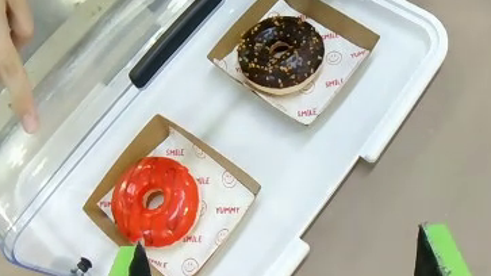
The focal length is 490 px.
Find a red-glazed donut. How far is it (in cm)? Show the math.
Pixel: (161, 225)
Edges: (156, 157), (156, 246)
Size in the image = 246 - 157 = 89 px
Real size ~ 8.9 cm
Distance from the camera = focal length * real size / size in the image = 490 * 8.9 / 89 = 49.0 cm
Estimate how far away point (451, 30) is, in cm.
53.5
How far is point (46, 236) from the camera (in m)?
0.48
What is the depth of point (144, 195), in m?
0.47
